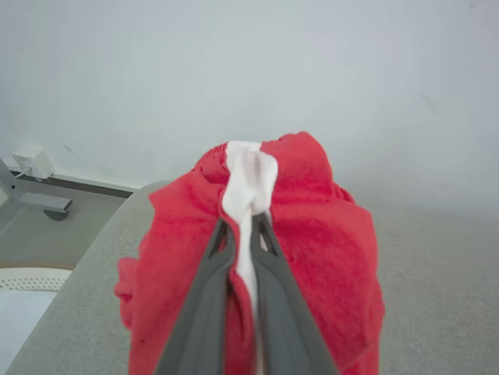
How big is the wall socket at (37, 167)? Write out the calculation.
Physical span ~ 10.0 cm
Edges: (25, 149), (44, 178)
Span in the image = sqrt((44 - 25)**2 + (178 - 149)**2) = 35 px
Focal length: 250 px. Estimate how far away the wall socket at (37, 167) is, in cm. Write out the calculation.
Depth = focal length * physical span / span in the image = 250 * 10.0 / 35 = 71.4 cm
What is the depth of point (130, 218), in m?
0.360
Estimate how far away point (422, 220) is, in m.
0.353
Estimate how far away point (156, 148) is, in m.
0.669
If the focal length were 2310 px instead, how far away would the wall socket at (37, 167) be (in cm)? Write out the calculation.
Depth = focal length * physical span / span in the image = 2310 * 10.0 / 35 = 660.0 cm
